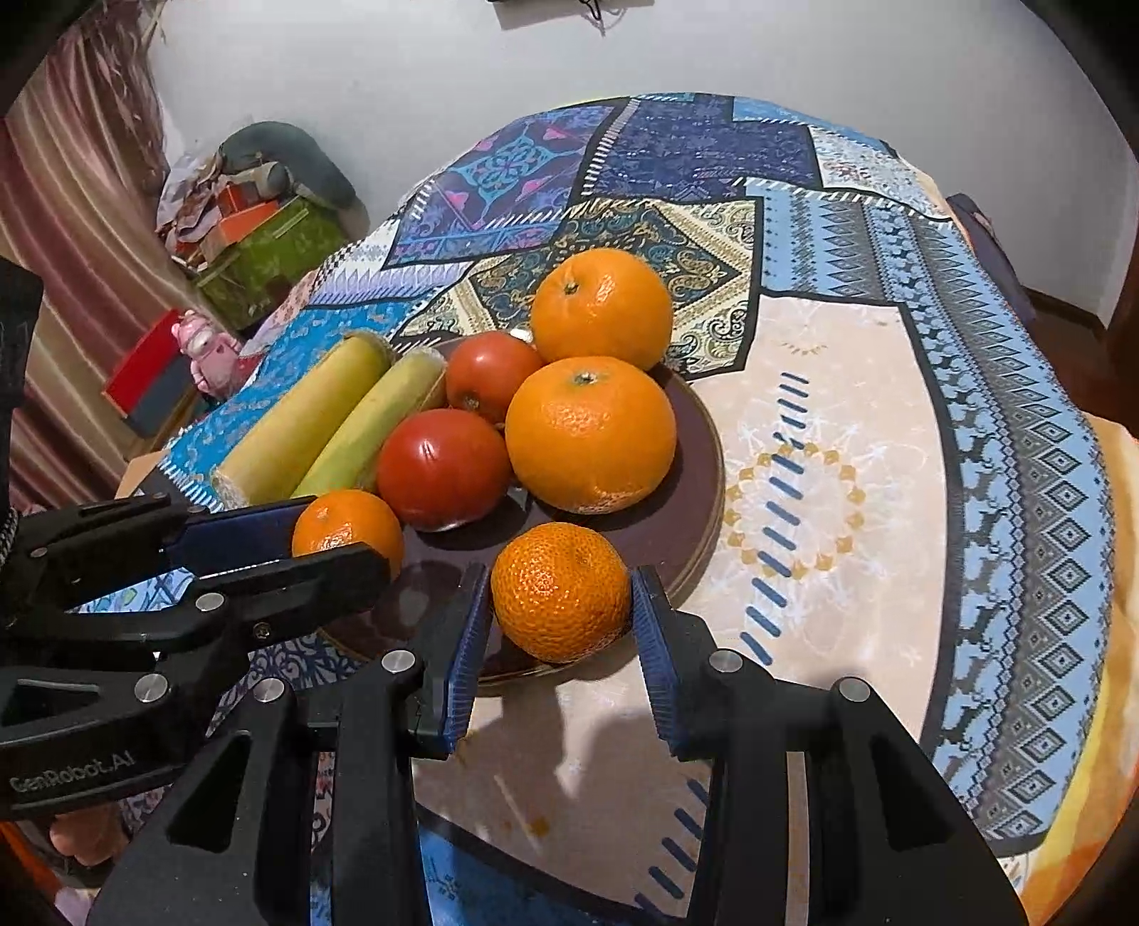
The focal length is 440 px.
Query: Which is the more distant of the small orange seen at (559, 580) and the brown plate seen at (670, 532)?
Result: the brown plate
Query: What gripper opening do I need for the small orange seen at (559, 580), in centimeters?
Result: roughly 3.5 centimeters
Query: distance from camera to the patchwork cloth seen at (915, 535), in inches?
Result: roughly 4.3 inches
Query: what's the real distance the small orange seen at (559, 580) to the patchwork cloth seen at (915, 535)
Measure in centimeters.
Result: roughly 11.8 centimeters
